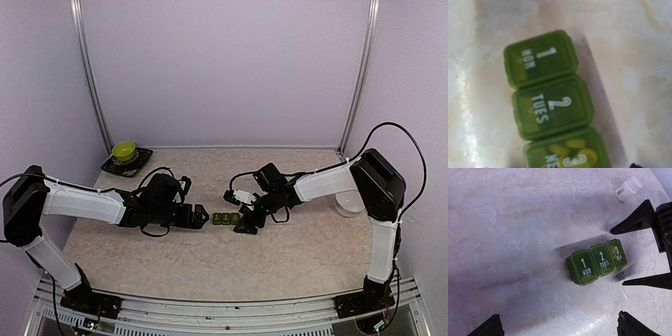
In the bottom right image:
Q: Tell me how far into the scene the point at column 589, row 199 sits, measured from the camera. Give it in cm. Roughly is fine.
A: 23 centimeters.
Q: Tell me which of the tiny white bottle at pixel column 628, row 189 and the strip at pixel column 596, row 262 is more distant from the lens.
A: The tiny white bottle.
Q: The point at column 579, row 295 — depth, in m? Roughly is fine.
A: 0.17 meters.
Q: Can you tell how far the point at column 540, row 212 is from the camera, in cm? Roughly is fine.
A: 19 centimeters.
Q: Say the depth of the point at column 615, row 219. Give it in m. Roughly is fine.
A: 0.24 meters.
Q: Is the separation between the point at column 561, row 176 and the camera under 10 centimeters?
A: No.
